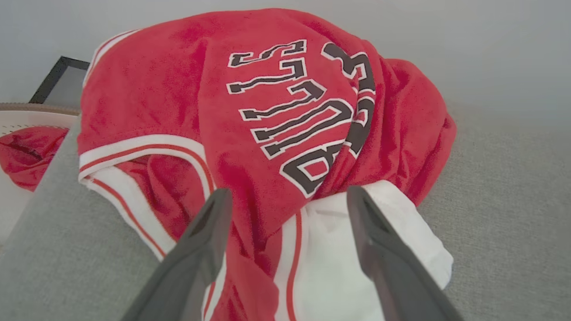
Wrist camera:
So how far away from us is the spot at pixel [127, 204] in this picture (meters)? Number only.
0.191
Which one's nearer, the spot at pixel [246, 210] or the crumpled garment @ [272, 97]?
spot at pixel [246, 210]
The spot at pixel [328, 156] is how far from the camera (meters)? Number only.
0.173
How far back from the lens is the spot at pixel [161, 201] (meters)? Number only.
0.188
